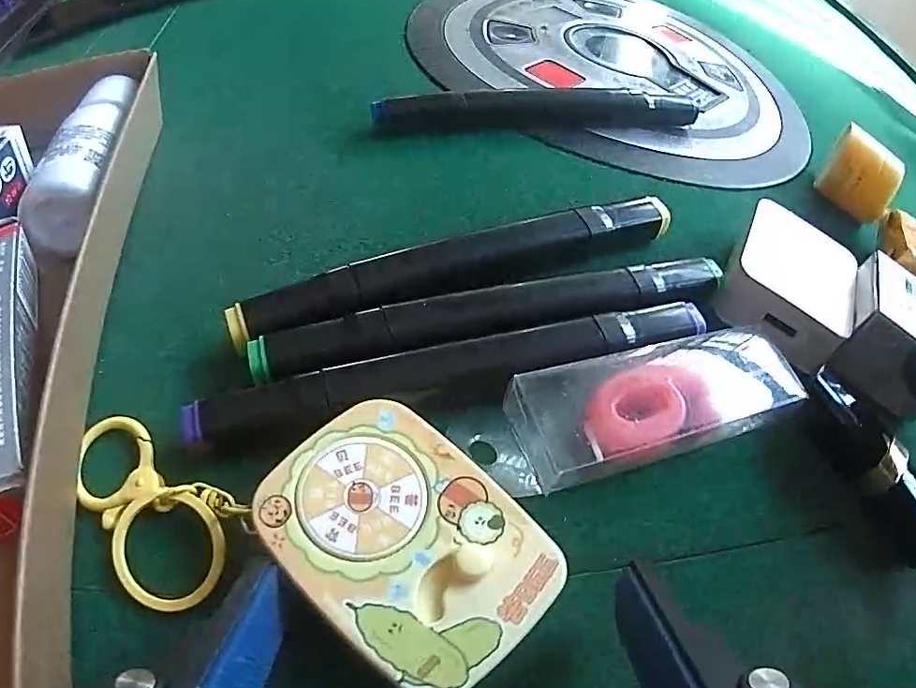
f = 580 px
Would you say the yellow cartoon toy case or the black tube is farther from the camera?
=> The black tube.
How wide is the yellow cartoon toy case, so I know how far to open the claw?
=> 6.2 centimeters.
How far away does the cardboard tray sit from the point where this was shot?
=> 13.1 centimeters.
